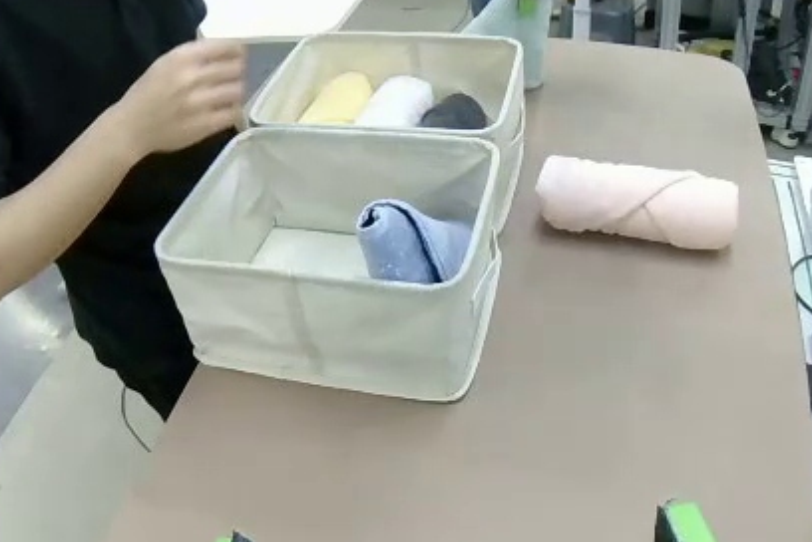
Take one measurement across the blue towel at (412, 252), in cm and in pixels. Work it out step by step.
Physical size ≈ 6.0 cm
Endpoints: (409, 282), (417, 209)
Size in the image = sqrt((417 - 409)^2 + (282 - 209)^2) = 73 px
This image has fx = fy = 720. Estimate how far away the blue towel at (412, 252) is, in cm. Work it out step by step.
Depth = focal length * physical size / size in the image = 720 * 6.0 / 73 = 59.2 cm
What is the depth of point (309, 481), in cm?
60.7
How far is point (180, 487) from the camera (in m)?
0.612
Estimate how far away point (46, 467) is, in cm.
171.9
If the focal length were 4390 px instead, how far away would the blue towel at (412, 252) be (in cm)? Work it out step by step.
Depth = focal length * physical size / size in the image = 4390 * 6.0 / 73 = 360.8 cm
